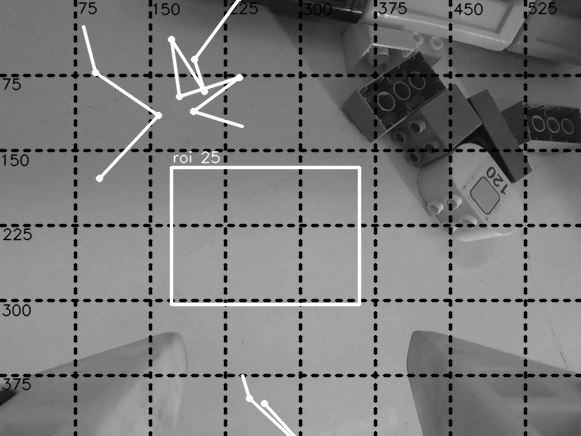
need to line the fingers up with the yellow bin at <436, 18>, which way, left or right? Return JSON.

{"answer": "right"}

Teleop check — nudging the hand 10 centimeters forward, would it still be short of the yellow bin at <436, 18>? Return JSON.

{"answer": true}

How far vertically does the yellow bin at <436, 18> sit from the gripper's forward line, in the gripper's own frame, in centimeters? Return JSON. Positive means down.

{"down_cm": -8.9}

